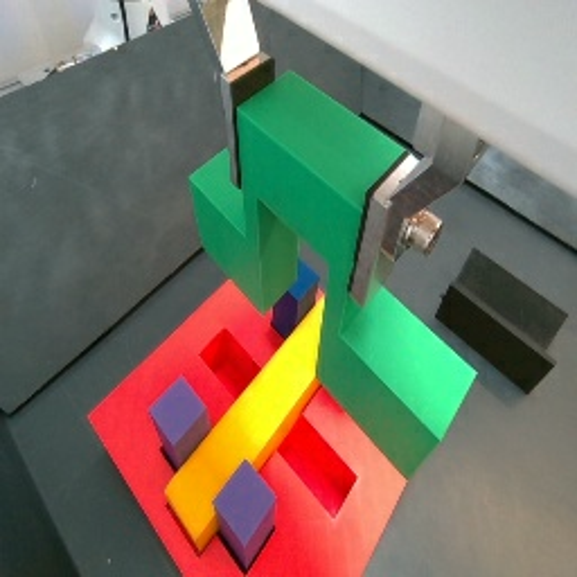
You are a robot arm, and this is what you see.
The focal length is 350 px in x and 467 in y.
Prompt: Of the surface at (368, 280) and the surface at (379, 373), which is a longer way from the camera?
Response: The surface at (379, 373)

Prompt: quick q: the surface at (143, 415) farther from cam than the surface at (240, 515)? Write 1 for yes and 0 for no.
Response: 1

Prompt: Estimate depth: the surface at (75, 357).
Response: 15.6 inches

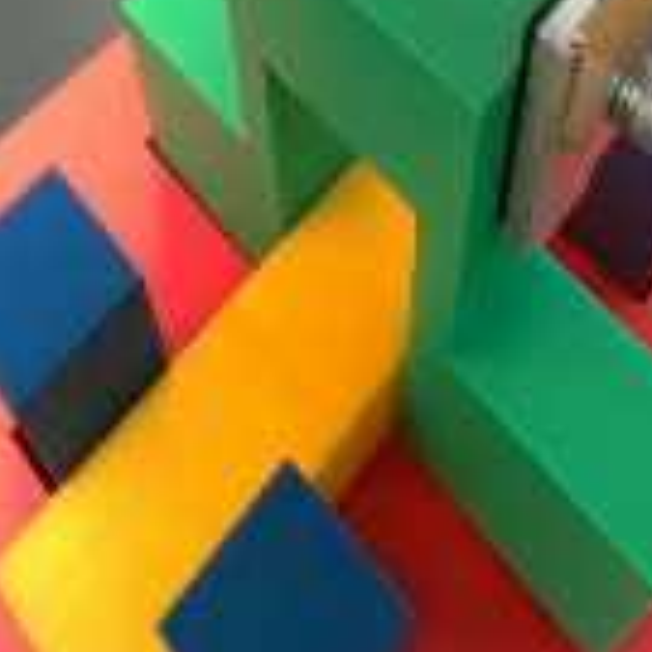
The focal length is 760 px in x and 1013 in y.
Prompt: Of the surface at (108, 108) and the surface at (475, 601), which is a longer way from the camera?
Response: The surface at (108, 108)

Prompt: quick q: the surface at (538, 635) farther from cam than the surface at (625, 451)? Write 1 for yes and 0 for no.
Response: 1

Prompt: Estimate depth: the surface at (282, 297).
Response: 7.0 inches

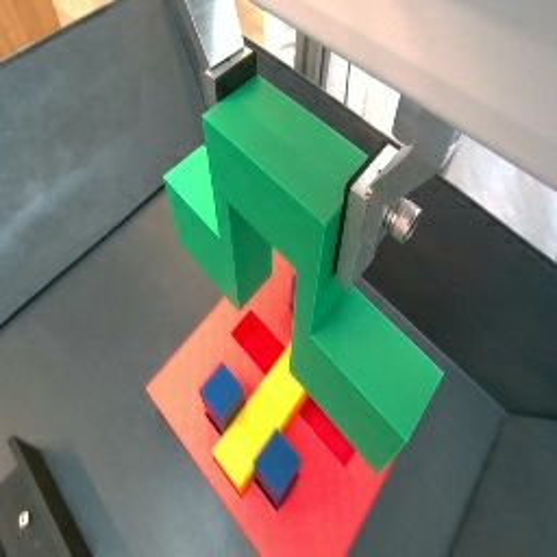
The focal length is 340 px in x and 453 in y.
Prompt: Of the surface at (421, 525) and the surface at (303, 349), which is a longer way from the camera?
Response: The surface at (421, 525)

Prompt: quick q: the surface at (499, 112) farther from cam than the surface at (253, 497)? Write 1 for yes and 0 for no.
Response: 0

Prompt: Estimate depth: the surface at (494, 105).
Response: 2.4 inches

